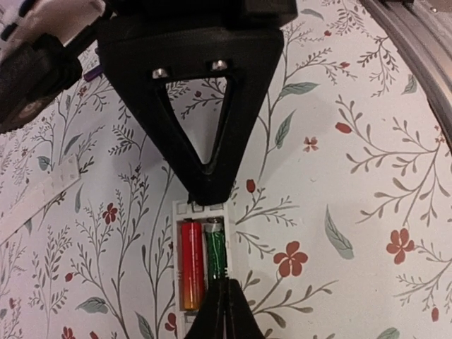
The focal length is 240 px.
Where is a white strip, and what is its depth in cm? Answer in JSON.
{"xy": [65, 176], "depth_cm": 18.1}
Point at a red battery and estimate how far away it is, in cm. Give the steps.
Position in the image: (192, 229)
Edge pixels: (182, 265), (204, 265)
Size in pixels = 204 − 182 = 22 px
Physical size ≈ 1.0 cm
Distance = focal length × physical size ÷ size in pixels = 240 × 1.0 ÷ 22 = 10.9 cm
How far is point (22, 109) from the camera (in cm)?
8.6
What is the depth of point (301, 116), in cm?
15.1
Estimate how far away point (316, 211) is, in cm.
12.4
